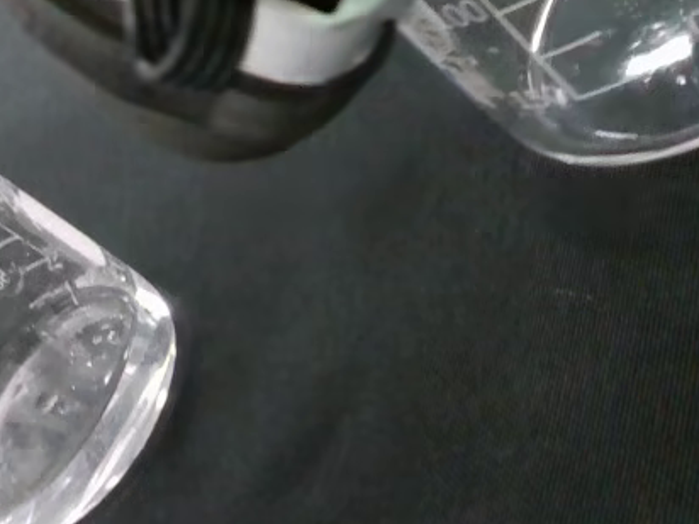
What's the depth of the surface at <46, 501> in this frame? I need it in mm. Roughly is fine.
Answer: 189mm
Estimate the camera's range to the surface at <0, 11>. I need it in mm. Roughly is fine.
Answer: 429mm
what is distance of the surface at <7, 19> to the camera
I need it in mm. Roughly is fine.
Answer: 415mm
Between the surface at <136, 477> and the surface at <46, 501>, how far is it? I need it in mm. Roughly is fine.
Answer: 17mm
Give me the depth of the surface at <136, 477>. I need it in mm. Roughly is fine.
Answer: 190mm
